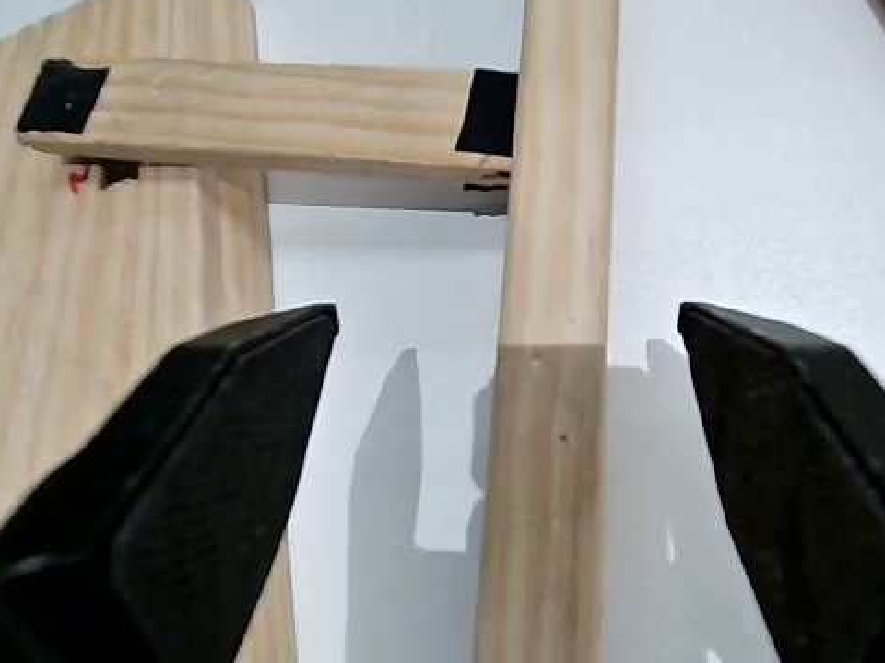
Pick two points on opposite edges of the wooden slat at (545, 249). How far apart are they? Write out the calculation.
Real size ≈ 2.0 cm
Opposite edges: (507, 248), (608, 253)
Size in pixels = √((608 - 507)² + (253 - 248)²) = 101 px
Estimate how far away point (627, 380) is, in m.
0.127
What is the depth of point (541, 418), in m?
0.102
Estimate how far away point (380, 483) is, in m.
0.137
